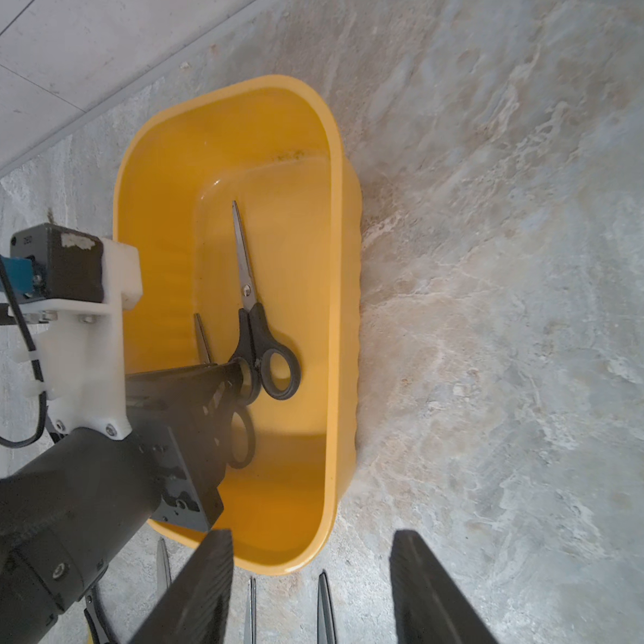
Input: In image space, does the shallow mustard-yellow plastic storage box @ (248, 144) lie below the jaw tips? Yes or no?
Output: No
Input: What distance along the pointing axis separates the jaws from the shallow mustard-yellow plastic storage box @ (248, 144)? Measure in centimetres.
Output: 21.3 centimetres
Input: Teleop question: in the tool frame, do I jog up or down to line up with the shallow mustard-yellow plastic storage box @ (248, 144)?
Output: Up
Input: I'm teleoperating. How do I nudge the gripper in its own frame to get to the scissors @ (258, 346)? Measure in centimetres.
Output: 3.9 centimetres to the left, then 3.5 centimetres down, then 16.9 centimetres forward
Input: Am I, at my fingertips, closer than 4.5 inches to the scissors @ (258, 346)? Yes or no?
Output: No
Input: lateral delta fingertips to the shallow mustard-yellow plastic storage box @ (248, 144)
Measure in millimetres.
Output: 44 millimetres to the left
